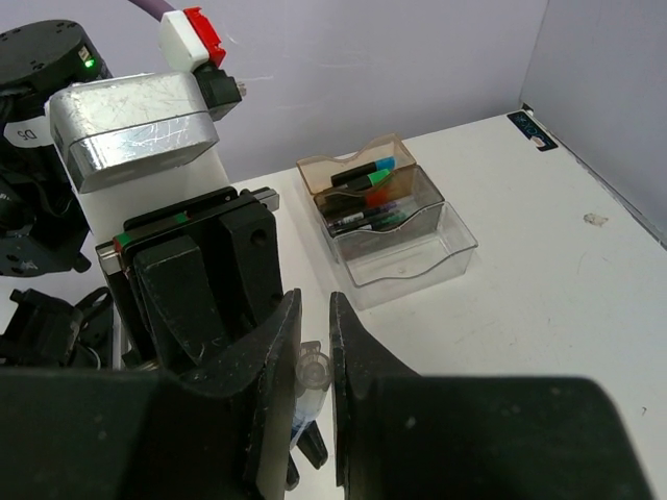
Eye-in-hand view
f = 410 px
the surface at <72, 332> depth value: 16.6 in
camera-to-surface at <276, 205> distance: 7.6 in
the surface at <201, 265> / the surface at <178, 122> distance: 2.2 in
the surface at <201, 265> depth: 6.0 in
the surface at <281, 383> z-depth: 3.5 in
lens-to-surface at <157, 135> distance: 4.5 in
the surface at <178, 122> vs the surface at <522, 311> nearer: the surface at <178, 122>
